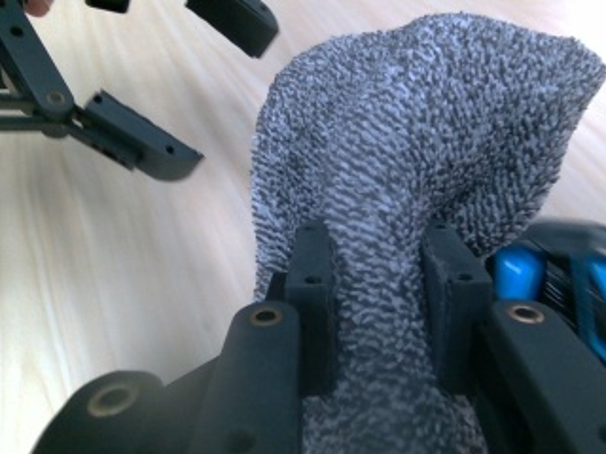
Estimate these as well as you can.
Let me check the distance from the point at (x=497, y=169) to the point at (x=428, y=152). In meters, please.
From the point at (x=497, y=169) to the point at (x=428, y=152) it is 0.018 metres.
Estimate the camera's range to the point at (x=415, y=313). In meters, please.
The camera is separated from the point at (x=415, y=313) by 0.080 metres.
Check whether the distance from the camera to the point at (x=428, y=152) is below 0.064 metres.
No.
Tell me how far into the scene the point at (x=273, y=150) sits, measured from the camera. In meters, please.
The point at (x=273, y=150) appears at a camera distance of 0.101 metres.
